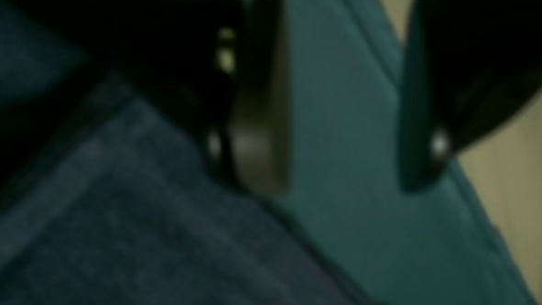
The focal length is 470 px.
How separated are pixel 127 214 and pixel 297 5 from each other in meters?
0.13

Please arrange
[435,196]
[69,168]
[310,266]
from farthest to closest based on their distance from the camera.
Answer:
1. [435,196]
2. [310,266]
3. [69,168]

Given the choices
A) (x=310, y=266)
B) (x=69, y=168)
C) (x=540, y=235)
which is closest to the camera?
(x=69, y=168)

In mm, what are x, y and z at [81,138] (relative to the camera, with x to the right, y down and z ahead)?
(-58, -4, 157)

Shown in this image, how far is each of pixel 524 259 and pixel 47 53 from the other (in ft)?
1.42

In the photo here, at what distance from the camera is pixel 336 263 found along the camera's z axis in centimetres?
24.4

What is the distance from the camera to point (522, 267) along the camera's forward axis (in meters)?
0.42

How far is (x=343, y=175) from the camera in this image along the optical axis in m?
0.26

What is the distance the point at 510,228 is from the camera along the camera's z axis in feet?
1.37

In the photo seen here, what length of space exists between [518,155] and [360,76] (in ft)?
0.91

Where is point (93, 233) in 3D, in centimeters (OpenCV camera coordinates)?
(-5.5, 2.5, 16.4)

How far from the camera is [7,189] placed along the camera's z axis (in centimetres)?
14.5

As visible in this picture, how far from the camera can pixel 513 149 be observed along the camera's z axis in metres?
0.45

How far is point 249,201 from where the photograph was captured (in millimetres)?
206

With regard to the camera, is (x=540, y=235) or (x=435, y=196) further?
(x=540, y=235)

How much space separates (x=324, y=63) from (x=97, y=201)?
0.14 m

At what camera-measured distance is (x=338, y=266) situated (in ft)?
0.80

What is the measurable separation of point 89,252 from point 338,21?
171mm

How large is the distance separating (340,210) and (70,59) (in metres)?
0.15

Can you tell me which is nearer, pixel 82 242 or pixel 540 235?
pixel 82 242

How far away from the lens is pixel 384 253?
27.6 centimetres

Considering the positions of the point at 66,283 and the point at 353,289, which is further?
the point at 353,289

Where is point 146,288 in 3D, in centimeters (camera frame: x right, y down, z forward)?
(-4.2, 4.6, 17.5)
